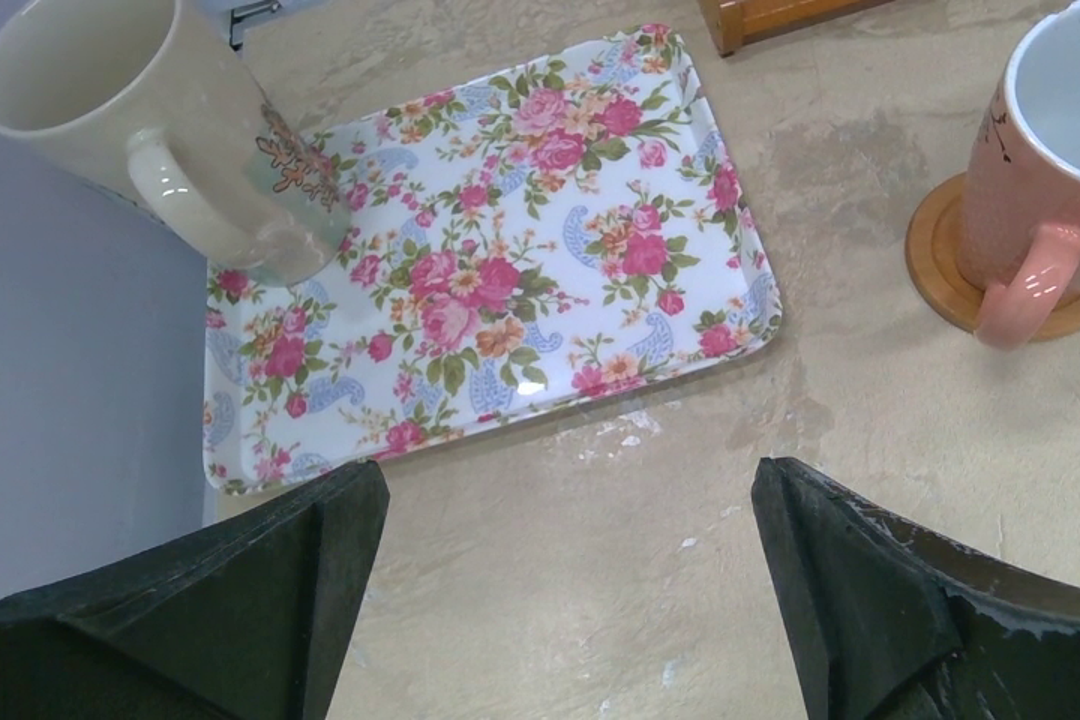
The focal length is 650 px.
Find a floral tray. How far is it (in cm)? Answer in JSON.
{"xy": [498, 255], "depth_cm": 34.7}
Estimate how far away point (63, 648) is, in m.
0.062
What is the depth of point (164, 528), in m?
0.344
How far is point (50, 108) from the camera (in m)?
0.278
